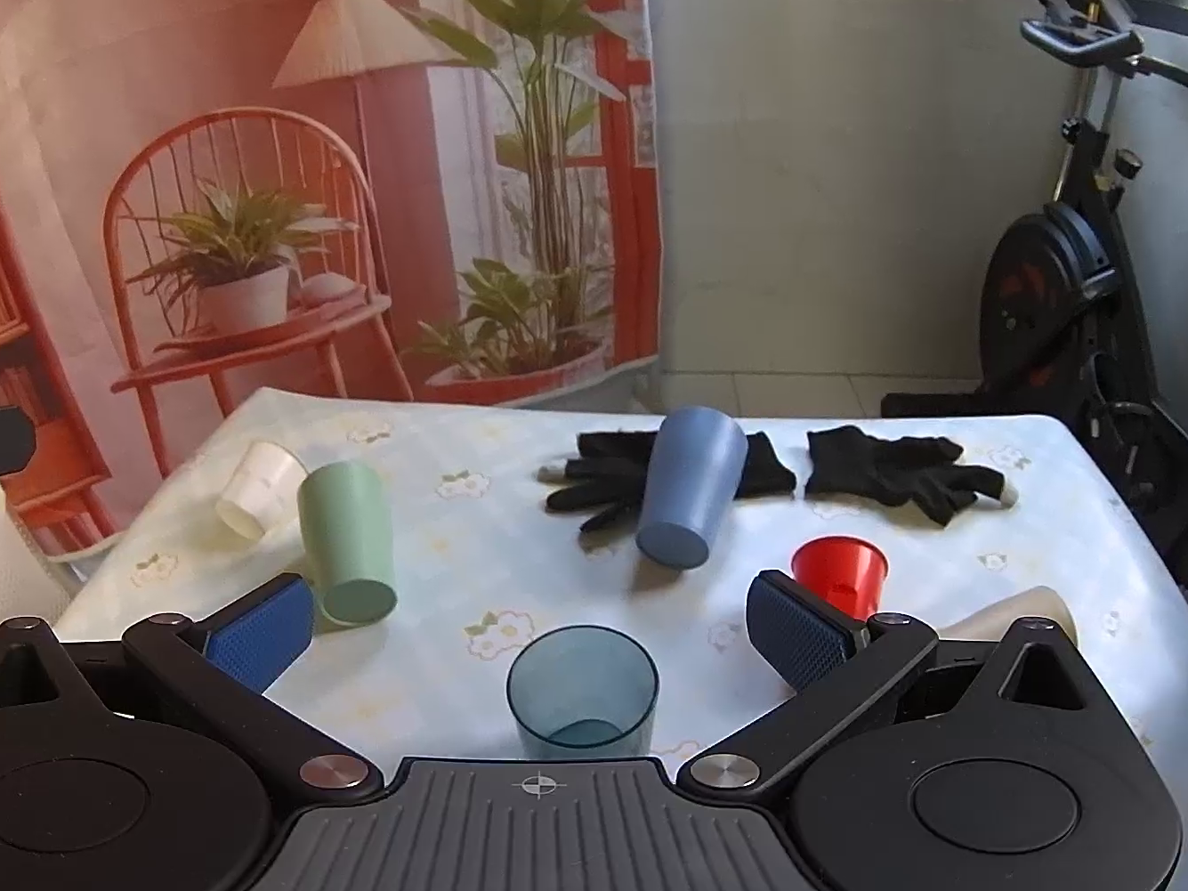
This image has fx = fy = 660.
Question: If the image were rotated by four quarter turns, would the white cup at [257, 499] sit on the left or right?
Answer: Left

Question: Looking through the camera, which side of the red cup at [840, 568] does the white cup at [257, 499] sit on, left or right?
Answer: Left

Question: Suppose someone pokes the green cup at [346, 531] so it slides left in the picture; does it go away from the centre or toward the centre of the frame?
Answer: Away from the centre

Question: To bring the red cup at [840, 568] horizontally closer to the green cup at [346, 531], is moving it leftward in the image the wrong way?
Answer: No

